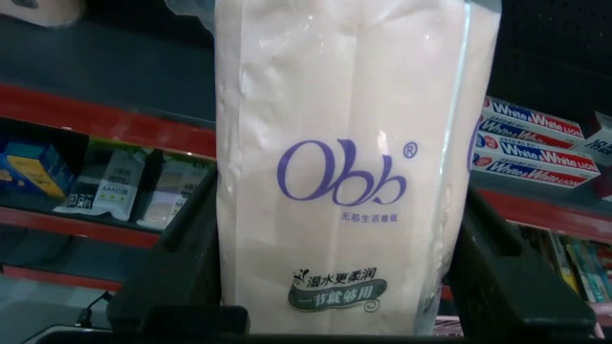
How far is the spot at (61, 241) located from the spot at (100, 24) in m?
0.843 metres
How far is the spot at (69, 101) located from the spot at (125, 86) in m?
0.062 metres
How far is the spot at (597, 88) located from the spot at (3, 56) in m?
0.927 metres
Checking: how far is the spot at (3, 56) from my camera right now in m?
0.362 metres
